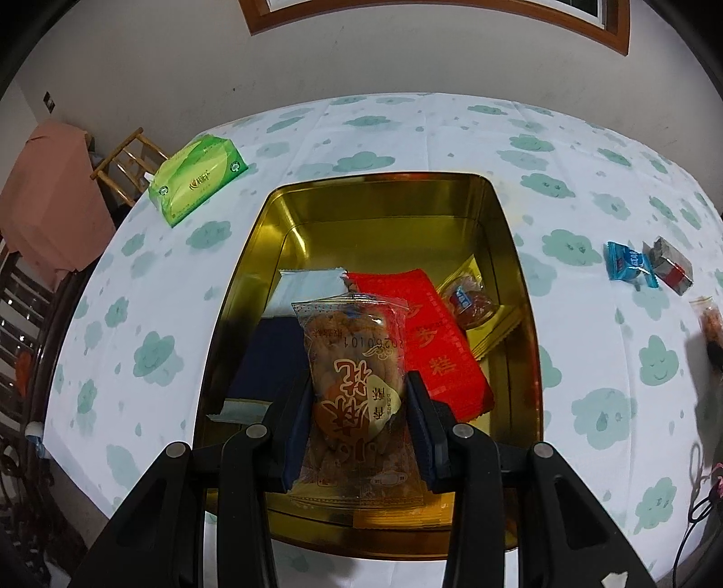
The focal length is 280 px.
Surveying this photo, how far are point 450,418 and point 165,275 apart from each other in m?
0.312

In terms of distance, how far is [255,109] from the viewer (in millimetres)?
966

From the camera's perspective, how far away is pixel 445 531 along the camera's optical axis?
115mm

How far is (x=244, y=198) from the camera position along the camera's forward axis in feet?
0.957

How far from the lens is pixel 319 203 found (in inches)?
8.52

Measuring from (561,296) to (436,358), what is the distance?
4.85 inches

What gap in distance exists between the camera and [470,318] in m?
0.152

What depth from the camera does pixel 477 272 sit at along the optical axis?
0.163 meters

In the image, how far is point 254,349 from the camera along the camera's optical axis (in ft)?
0.505

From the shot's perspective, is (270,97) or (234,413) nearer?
(234,413)

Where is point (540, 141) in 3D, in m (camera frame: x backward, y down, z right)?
(-0.272, -0.227, 0.246)

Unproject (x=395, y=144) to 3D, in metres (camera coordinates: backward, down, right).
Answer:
(-0.296, -0.198, 0.042)

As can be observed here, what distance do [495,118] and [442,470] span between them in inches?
17.77

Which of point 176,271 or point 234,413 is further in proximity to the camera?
point 176,271

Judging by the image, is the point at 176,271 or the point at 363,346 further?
the point at 176,271

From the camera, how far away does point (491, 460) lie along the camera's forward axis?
0.203ft

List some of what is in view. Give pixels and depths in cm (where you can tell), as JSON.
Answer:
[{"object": "white packet", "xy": [307, 284]}, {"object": "open gold tin", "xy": [505, 235], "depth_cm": 15.0}, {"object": "small wrapped sweet", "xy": [470, 303], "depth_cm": 15.3}, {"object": "green tissue pack", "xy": [196, 179], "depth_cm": 28.2}, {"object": "red packet", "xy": [429, 343], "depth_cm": 14.7}, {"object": "dark blue packet", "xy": [270, 357], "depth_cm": 14.8}]

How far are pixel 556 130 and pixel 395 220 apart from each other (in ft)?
1.154
